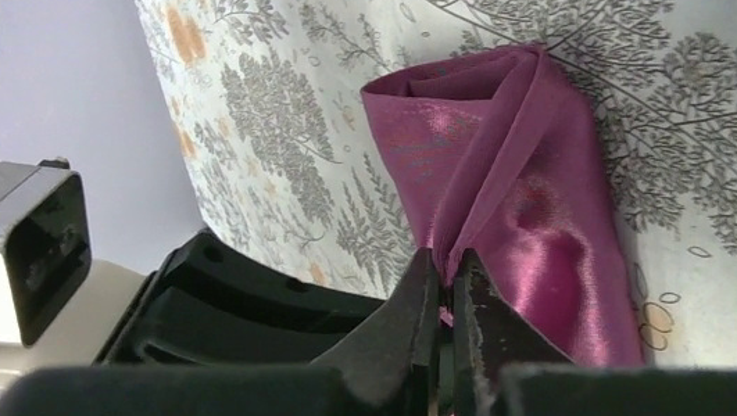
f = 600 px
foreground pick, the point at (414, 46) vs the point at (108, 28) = The point at (414, 46).
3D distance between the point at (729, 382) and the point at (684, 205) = 12.1 cm.
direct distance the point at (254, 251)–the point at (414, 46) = 35.2 cm.
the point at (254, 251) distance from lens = 53.1 cm.
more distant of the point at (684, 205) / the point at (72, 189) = The point at (72, 189).
